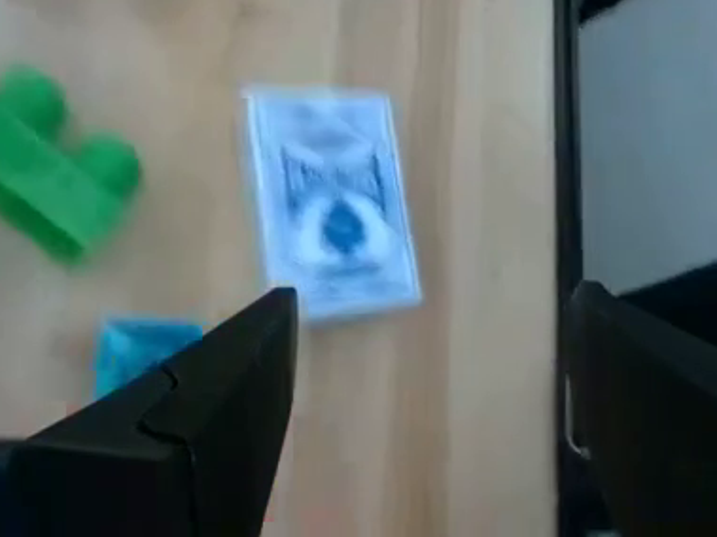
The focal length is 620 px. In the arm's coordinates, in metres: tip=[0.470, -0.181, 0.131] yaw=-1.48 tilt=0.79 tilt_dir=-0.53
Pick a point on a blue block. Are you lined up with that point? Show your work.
Blue block: pixel (142, 352)
Spot straight below the gripper: (209, 339)
Offset right in the image ≈ -0.028 m
Offset up in the image ≈ -0.006 m
Image right, in the arm's axes = (cos(yaw), sin(yaw)) = (cos(-1.48), sin(-1.48)) = (0.091, -0.996)
Image up, in the arm's axes = (-sin(yaw), cos(yaw)) = (0.996, 0.091)
Move = offset right · image right + offset up · image up = -0.028 · (0.091, -0.996) + (-0.006) · (0.996, 0.091) = (-0.009, 0.027) m
Goal = tip + move = (0.470, -0.181) + (-0.009, 0.027) = (0.461, -0.154) m
Distance to move = √((-0.009)² + 0.027²) = 0.028 m
Lined up (within 0.02 m)? 0.028 ≥ 0.02, so no
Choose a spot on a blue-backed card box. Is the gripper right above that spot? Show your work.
Blue-backed card box: pixel (330, 205)
Spot straight below the gripper: (209, 339)
Offset right in the image ≈ 0.039 m
Offset up in the image ≈ 0.053 m
Image right, in the arm's axes = (cos(yaw), sin(yaw)) = (cos(-1.48), sin(-1.48)) = (0.091, -0.996)
Image up, in the arm's axes = (-sin(yaw), cos(yaw)) = (0.996, 0.091)
Move = offset right · image right + offset up · image up = 0.039 · (0.091, -0.996) + 0.053 · (0.996, 0.091) = (0.056, -0.034) m
Goal = tip + move = (0.470, -0.181) + (0.056, -0.034) = (0.526, -0.215) m
Distance to move = √(0.056² + (-0.034)²) = 0.066 m
Lined up (within 0.02 m)? 0.066 ≥ 0.02, so no
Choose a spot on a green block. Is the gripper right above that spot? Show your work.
Green block: pixel (29, 157)
Spot straight below the gripper: (209, 339)
Offset right in the image ≈ -0.068 m
Offset up in the image ≈ 0.050 m
Image right, in the arm's axes = (cos(yaw), sin(yaw)) = (cos(-1.48), sin(-1.48)) = (0.091, -0.996)
Image up, in the arm's axes = (-sin(yaw), cos(yaw)) = (0.996, 0.091)
Move = offset right · image right + offset up · image up = -0.068 · (0.091, -0.996) + 0.050 · (0.996, 0.091) = (0.044, 0.072) m
Goal = tip + move = (0.470, -0.181) + (0.044, 0.072) = (0.514, -0.109) m
Distance to move = √(0.044² + 0.072²) = 0.084 m
Lined up (within 0.02 m)? 0.084 ≥ 0.02, so no
